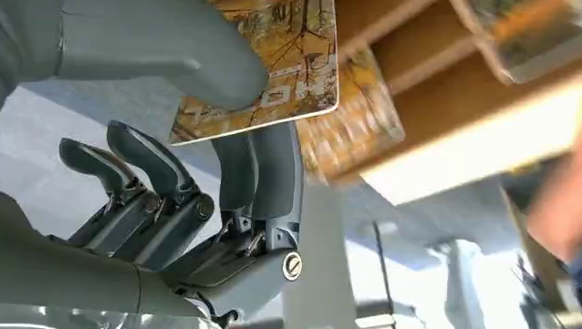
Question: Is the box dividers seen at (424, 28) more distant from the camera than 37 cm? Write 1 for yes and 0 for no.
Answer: 0

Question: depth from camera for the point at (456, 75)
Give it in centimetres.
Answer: 17.6

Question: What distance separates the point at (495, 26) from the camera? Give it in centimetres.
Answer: 14.4

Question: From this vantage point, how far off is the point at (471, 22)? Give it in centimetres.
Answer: 14.8

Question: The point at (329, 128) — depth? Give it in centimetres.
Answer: 18.0

